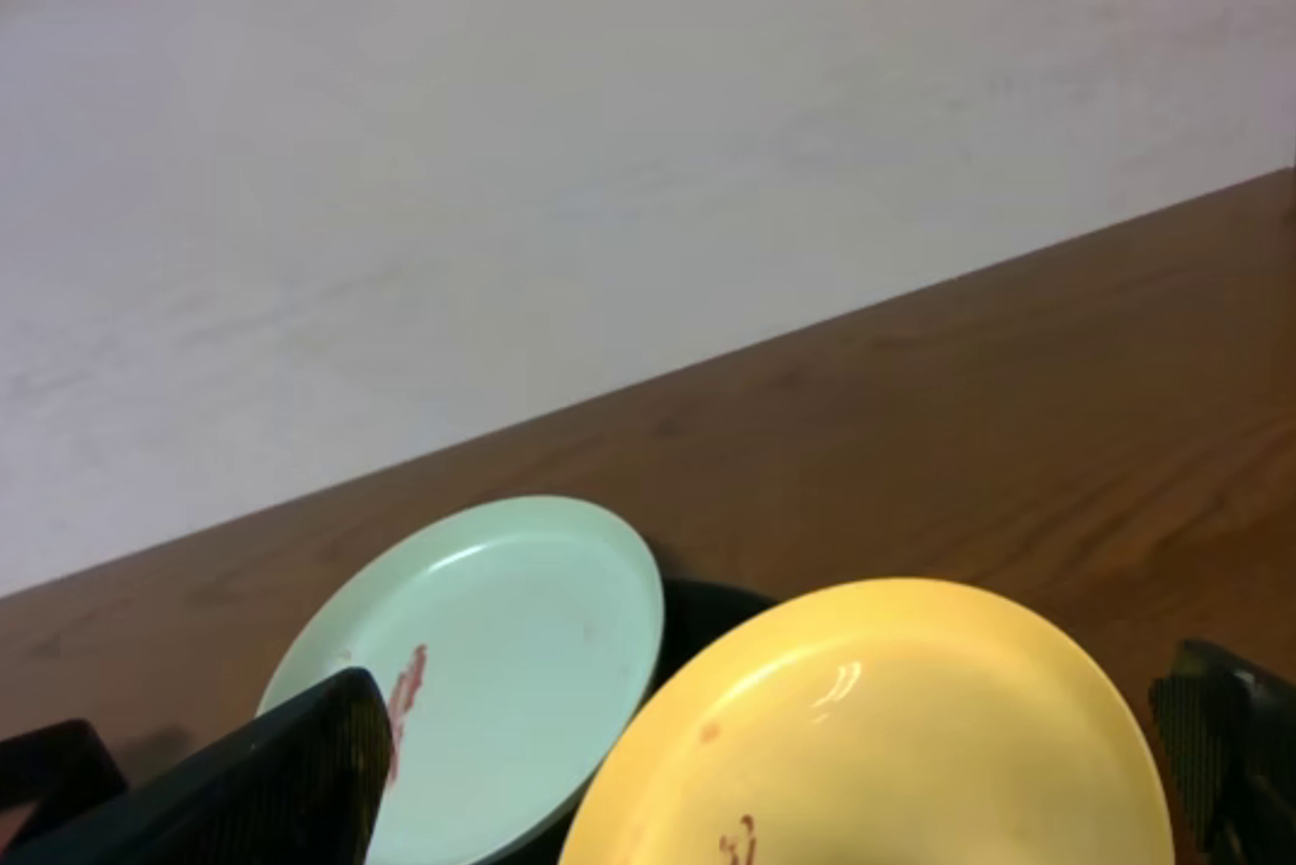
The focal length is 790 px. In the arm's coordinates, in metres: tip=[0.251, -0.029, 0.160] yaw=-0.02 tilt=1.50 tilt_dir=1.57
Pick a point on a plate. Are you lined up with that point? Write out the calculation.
Plate: pixel (895, 730)
Going straight down, the gripper lands: below the image
Error right in the image ≈ 0.009 m
Error up in the image ≈ 0.118 m
Image right, in the arm's axes = (cos(yaw), sin(yaw)) = (cos(-0.02), sin(-0.02)) = (1.000, -0.020)
Image up, in the arm's axes = (-sin(yaw), cos(yaw)) = (0.020, 1.000)
Move = error right * image right + error up * image up = 0.009 * (1.000, -0.020) + 0.118 * (0.020, 1.000) = (0.011, 0.118) m
New position = tip + move = (0.251, -0.029) + (0.011, 0.118) = (0.262, 0.089) m
Length of the move = sqrt(0.011^2 + 0.118^2) = 0.119 m
Lined up (within 0.02 m)? 0.119 >= 0.02, so no
